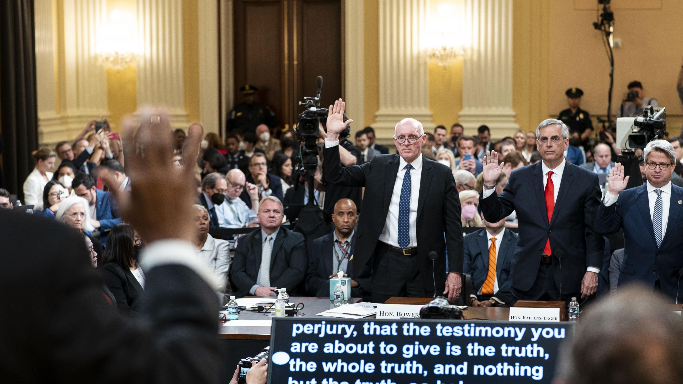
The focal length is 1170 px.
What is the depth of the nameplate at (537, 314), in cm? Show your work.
Edges: (509, 313), (559, 314)
True size: about 22.0 cm
Size in the image = sqrt((559 - 509)^2 + (314 - 313)^2) = 50 px
Distance = focal length * true size / size in the image = 1170 * 22.0 / 50 = 514.8 cm
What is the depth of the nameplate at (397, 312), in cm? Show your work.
Edges: (375, 311), (420, 311)
True size: about 20.3 cm
Size in the image = 420 - 375 = 45 px
Distance = focal length * true size / size in the image = 1170 * 20.3 / 45 = 527.8 cm
